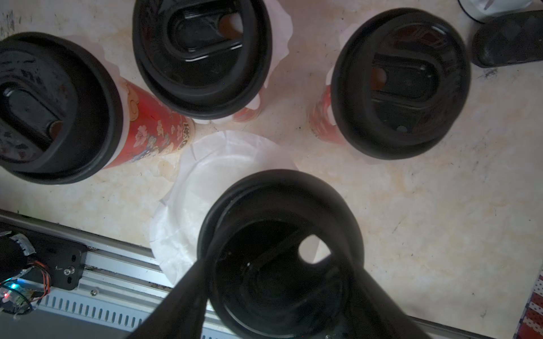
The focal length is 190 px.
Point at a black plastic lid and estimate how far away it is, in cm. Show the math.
Position in the image: (402, 75)
Edges: (343, 48), (455, 119)
Span in pixels = √((455 - 343)² + (119 - 48)²) = 133 px
Actual span ≈ 8.1 cm
Distance = focal length × actual span / span in pixels = 190 × 8.1 / 133 = 11.6 cm
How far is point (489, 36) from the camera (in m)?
0.268
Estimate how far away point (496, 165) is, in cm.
31.3
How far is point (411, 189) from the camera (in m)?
0.313
